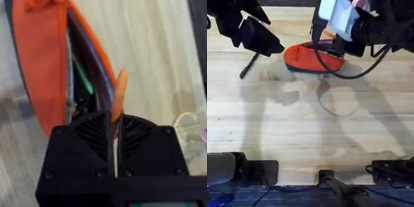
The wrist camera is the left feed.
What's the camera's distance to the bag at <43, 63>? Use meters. About 0.234m from the camera.
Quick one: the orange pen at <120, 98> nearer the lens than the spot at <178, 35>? Yes
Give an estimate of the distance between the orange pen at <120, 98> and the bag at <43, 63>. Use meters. That's roughly 0.101m.
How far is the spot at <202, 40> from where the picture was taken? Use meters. I'd estimate 1.890m.
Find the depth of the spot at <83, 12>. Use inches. Roughly 12.9in.
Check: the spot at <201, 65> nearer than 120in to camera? Yes
